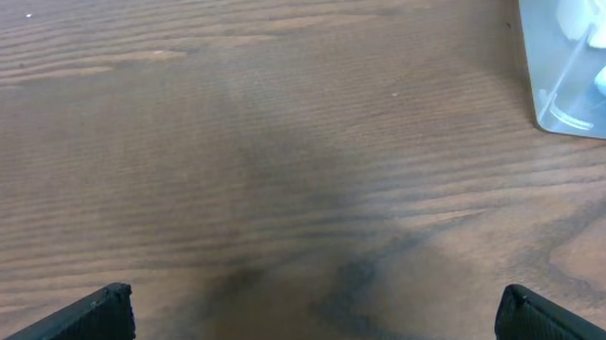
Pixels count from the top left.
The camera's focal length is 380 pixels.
Question: Tell me the along-axis distance from the gripper's tips to the container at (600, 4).
Answer: Around 11 centimetres to go.

Question: To get the tool pointing straight at the container, which way do I go and by how much?
Answer: 13 centimetres right and 7 centimetres up, roughly.

